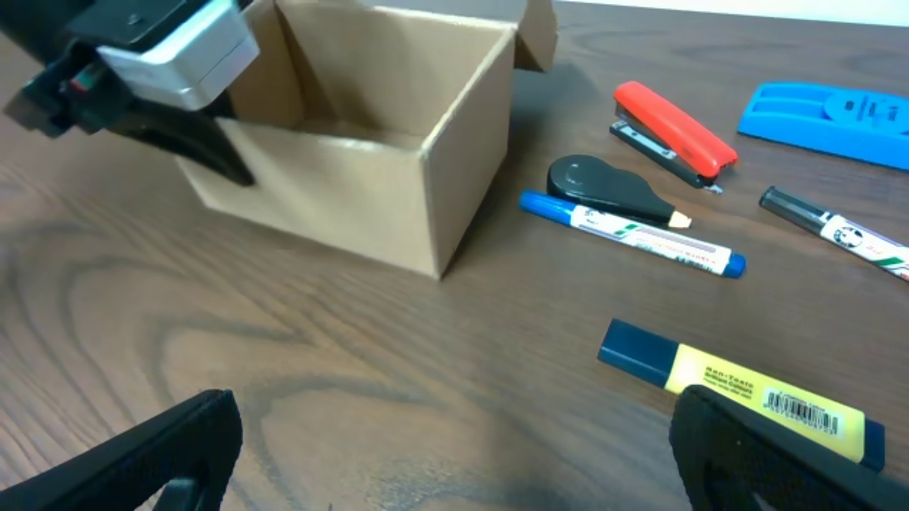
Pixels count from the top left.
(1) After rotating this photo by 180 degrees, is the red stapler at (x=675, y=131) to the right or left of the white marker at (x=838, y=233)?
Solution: right
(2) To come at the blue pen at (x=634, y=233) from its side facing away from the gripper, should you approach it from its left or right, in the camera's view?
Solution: right
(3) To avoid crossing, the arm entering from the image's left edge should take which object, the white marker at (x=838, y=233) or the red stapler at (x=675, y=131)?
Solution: the red stapler
